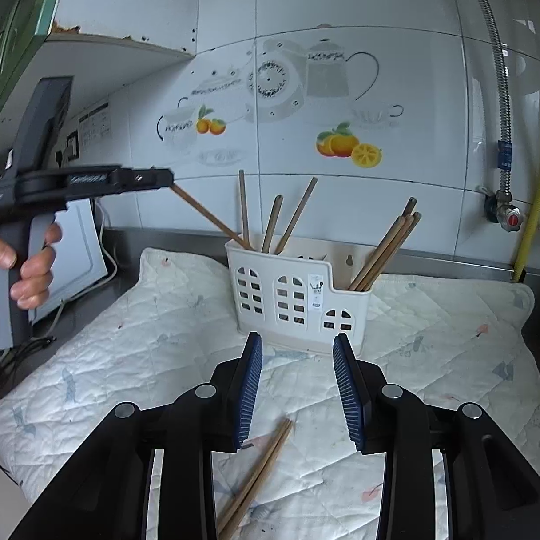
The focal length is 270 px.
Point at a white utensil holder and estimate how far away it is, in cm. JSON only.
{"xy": [294, 298], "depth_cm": 34.2}
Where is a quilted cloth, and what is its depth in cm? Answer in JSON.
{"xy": [447, 339], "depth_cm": 36.9}
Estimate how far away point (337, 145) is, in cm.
37.8
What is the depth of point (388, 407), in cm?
7.0
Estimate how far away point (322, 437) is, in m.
0.250
